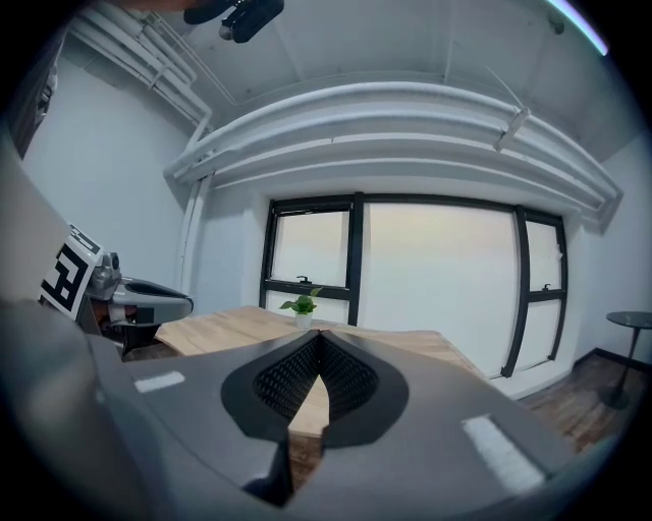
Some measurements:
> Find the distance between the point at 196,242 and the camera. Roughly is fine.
~1.33 metres
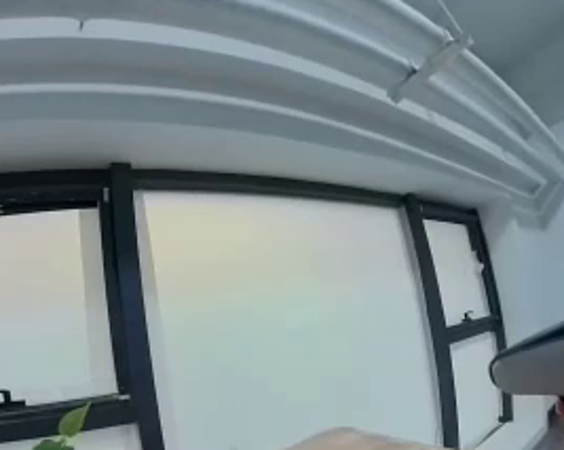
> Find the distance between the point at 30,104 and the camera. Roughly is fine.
~0.80 metres
